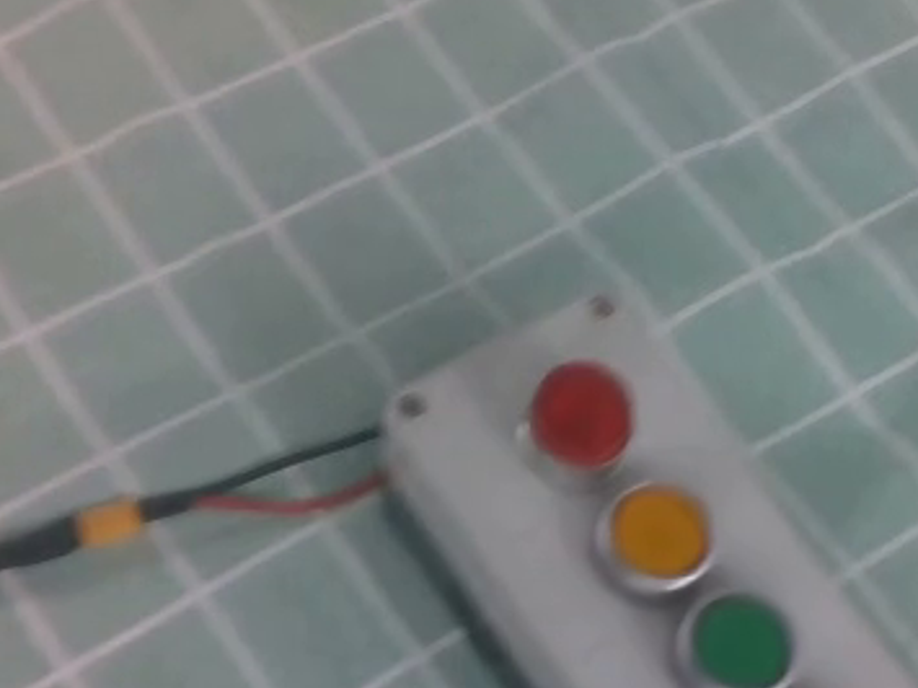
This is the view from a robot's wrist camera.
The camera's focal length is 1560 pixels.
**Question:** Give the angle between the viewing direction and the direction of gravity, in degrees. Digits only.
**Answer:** 29

